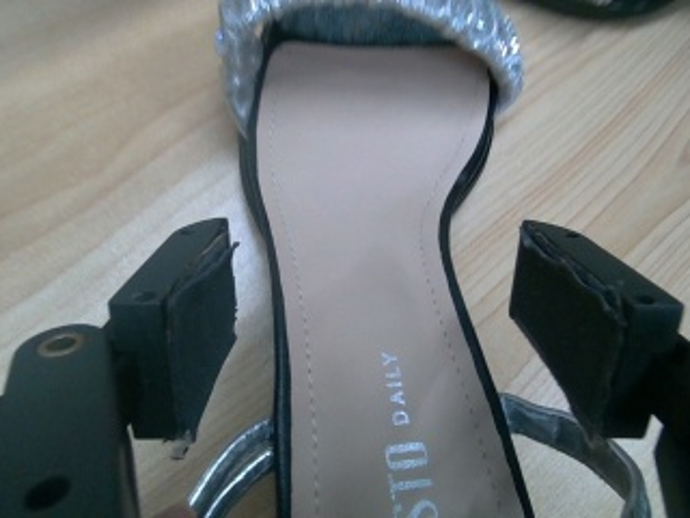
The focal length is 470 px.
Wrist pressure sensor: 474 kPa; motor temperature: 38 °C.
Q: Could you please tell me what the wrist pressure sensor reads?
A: The wrist pressure sensor reads 474 kPa.
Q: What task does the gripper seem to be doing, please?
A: Picking up a sandal
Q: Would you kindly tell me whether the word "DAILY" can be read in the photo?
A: Yes, the word "DAILY" can be read in the photo.
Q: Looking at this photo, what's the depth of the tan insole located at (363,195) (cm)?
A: 13.7 cm
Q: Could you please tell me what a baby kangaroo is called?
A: A joey
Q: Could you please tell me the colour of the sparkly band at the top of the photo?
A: The sparkly band is silver.
